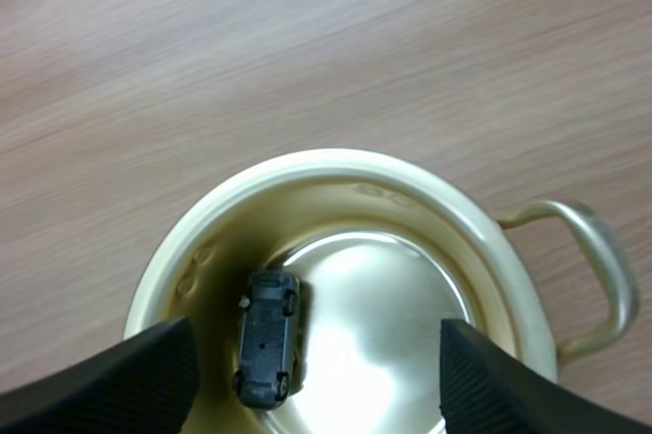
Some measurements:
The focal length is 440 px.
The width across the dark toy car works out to 2.8 cm.
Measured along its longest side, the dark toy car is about 6.6 cm.
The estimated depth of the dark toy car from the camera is 21.6 cm.
